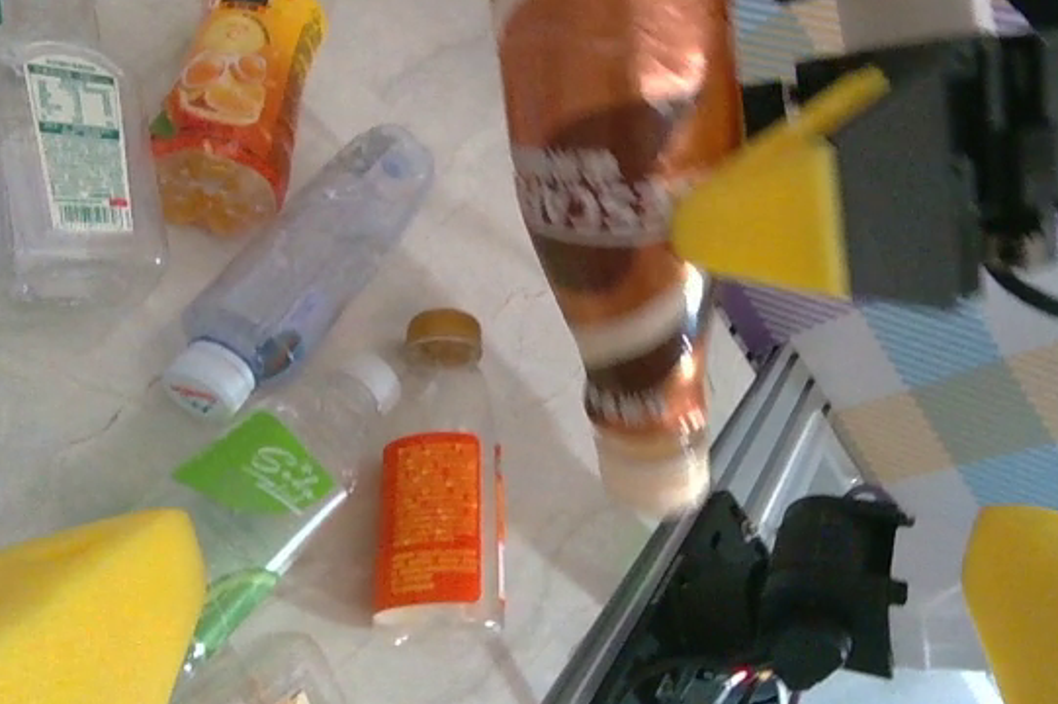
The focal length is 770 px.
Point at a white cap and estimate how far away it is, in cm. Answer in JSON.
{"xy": [210, 378], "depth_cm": 30.4}
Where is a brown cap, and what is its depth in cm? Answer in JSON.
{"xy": [444, 335], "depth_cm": 39.6}
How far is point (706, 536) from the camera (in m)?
0.525
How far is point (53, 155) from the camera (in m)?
0.278
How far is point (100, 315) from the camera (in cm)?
32.4
